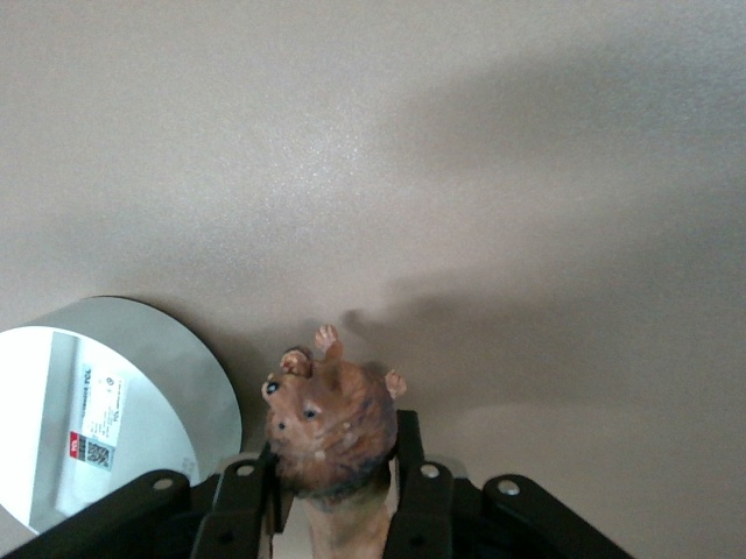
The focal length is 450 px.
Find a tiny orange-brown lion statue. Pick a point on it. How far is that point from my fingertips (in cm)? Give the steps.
Where the fingertips would meet: at (348, 455), depth ≈ 16.4 cm
Tiny orange-brown lion statue: at (332, 414), depth ≈ 11.3 cm
Forward = object depth - fingertip depth = 11.3 - 16.4 = -5.1 cm
Right of the fingertips ≈ -0.1 cm
Down from the fingertips ≈ -3.0 cm
Straight-line distance = √(forward² + right² + down²) = √((-5.1)² + (-0.1)² + (-3.0)²) = 5.9 cm
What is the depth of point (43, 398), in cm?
18.9
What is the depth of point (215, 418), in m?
0.195
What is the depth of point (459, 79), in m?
0.158
